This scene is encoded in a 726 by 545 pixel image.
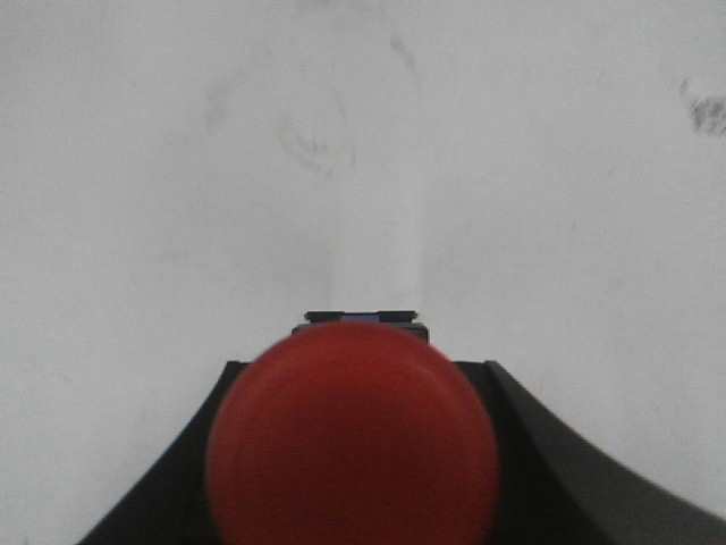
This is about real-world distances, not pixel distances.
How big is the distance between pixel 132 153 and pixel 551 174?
16.3 cm

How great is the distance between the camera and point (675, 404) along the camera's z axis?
0.656ft

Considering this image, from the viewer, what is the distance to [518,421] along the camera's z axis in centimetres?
9.0

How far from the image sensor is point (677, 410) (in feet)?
0.655

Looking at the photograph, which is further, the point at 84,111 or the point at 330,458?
the point at 84,111

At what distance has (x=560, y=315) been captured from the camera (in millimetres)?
206

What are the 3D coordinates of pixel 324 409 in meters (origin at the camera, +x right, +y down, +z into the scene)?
(-0.005, 0.021, 0.076)

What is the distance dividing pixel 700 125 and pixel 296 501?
0.219m

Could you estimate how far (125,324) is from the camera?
208 mm

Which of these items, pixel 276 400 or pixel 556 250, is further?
pixel 556 250

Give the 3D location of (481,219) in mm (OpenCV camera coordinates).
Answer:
(46, -13, 213)

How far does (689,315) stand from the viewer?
205mm

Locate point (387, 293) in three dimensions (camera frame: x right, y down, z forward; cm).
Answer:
(1.0, 1.4, 20.9)

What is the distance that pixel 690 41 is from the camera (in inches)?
8.88

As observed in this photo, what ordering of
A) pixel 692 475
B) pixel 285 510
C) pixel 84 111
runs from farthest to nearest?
pixel 84 111 > pixel 692 475 > pixel 285 510

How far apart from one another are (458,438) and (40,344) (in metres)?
0.184

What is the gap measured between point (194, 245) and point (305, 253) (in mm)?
42

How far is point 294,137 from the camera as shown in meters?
0.220

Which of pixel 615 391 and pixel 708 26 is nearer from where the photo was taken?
pixel 615 391

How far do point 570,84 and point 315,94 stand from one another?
0.329 feet

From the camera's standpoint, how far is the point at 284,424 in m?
0.075

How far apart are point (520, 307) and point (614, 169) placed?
6.5cm

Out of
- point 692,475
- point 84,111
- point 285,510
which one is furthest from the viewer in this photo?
point 84,111
